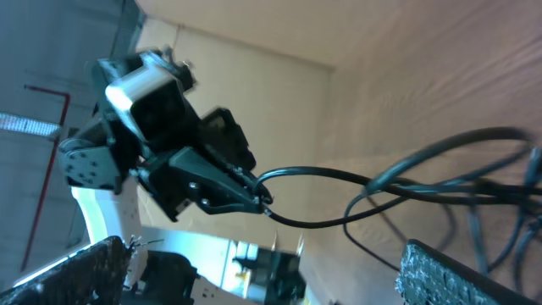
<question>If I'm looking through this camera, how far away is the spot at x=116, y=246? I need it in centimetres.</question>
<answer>Seen from the camera, the spot at x=116, y=246 lies at a depth of 8.5 centimetres.</answer>
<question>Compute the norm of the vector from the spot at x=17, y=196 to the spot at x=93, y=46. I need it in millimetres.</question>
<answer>The segment joining the spot at x=17, y=196 and the spot at x=93, y=46 has a length of 1914 millimetres.</answer>
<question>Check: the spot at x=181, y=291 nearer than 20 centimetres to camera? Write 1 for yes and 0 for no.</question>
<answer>0</answer>
